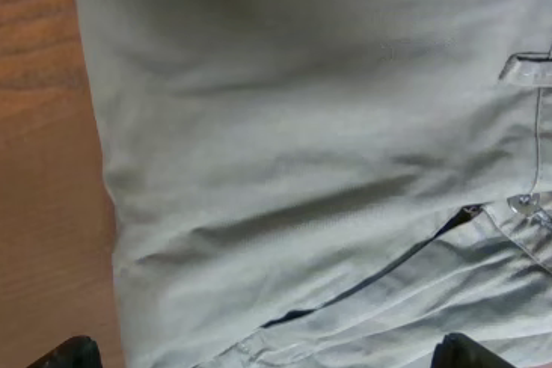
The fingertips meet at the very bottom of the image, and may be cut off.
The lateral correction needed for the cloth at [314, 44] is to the right.
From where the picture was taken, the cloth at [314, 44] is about 6.9 inches away.
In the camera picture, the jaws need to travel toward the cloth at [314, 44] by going up.
